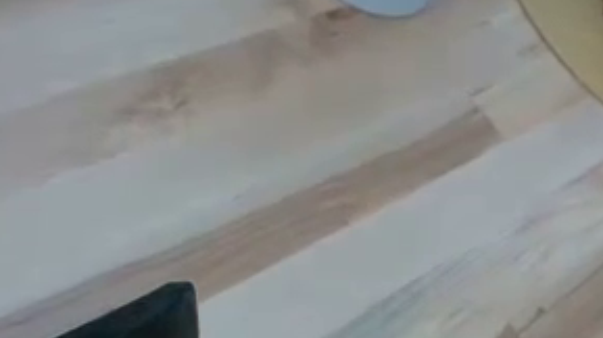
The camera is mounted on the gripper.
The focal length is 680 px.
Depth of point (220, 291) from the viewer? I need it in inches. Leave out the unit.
12.9
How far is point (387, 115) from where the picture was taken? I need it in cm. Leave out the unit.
41.0
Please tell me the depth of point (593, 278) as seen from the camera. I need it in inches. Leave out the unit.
15.2
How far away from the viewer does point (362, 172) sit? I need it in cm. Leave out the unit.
38.4
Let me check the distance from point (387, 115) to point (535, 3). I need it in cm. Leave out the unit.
18.5
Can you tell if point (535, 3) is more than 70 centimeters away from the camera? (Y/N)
N
